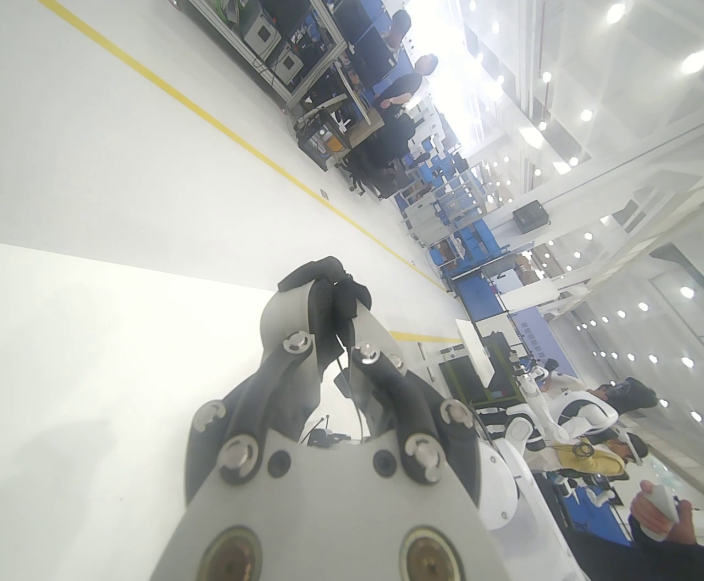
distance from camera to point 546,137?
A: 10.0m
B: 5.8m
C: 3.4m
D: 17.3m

B

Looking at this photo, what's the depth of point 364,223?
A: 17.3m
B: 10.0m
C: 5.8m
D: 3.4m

D

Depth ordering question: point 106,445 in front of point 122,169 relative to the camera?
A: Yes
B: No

A

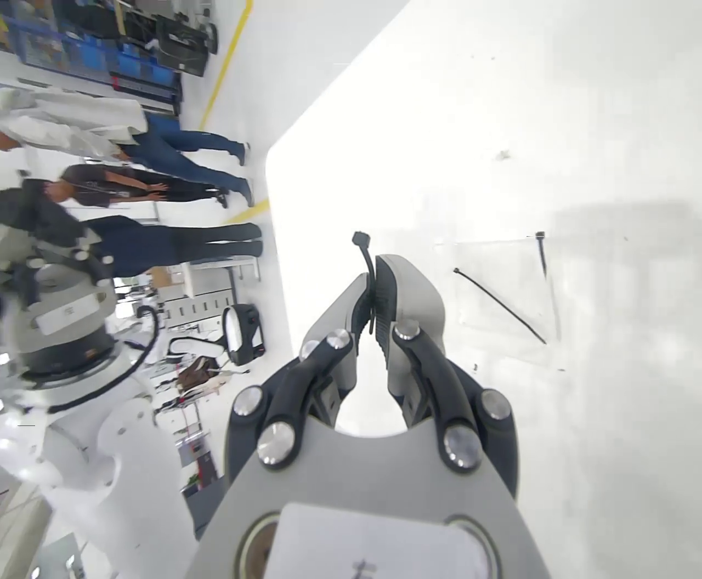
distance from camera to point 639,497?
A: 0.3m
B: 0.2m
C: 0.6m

B

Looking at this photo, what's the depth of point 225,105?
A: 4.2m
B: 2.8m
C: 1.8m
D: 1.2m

B

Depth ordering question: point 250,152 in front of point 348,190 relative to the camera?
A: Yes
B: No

B

